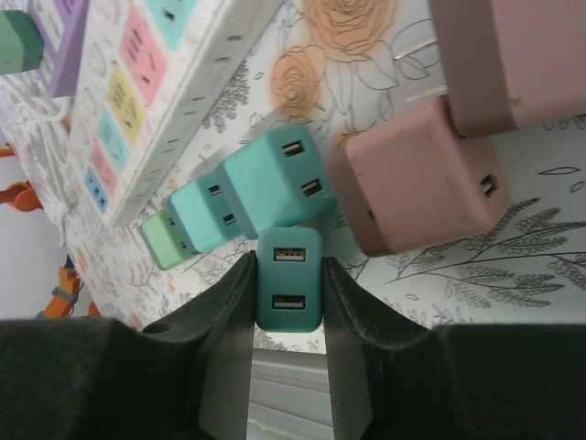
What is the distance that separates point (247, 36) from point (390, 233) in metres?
0.100

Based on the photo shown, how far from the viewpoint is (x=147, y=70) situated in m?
0.172

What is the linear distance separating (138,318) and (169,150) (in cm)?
35.0

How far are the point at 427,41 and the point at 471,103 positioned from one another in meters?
0.038

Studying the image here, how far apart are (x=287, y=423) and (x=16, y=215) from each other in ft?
2.283

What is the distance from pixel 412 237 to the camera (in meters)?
0.112

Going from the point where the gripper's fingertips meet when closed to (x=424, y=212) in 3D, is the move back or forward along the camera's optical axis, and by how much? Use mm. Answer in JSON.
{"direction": "back", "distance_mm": 44}

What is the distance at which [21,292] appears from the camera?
67.4cm

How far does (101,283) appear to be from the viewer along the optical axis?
1.872 feet

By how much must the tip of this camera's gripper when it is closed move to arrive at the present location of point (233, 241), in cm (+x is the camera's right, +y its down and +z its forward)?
(-3.8, -0.4, 8.9)

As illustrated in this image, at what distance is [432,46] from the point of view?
111mm

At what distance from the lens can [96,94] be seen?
8.85 inches

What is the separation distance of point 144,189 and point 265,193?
0.490 ft

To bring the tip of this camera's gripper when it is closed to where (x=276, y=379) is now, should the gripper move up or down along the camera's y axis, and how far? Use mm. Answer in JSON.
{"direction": "down", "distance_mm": 104}

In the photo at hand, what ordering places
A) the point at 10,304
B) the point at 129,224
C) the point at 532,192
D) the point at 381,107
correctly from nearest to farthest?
the point at 532,192 → the point at 381,107 → the point at 129,224 → the point at 10,304

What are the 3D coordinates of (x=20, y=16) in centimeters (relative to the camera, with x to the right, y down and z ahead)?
(-18.6, -13.7, 24.3)

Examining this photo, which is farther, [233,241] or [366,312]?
[233,241]

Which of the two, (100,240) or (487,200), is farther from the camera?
(100,240)

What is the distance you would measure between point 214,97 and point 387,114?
0.095 m

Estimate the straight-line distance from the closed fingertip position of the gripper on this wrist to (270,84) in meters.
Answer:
0.081

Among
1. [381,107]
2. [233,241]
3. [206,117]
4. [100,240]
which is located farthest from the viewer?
[100,240]

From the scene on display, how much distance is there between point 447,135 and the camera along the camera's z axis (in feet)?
0.308

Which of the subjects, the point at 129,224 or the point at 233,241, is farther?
the point at 129,224

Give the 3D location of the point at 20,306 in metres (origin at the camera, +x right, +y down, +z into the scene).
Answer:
(-0.514, 0.165, 0.669)

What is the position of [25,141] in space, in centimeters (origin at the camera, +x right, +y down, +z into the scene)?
(-42.0, -12.0, 55.6)

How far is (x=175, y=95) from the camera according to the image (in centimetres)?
16.5

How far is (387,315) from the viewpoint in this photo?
8.5cm
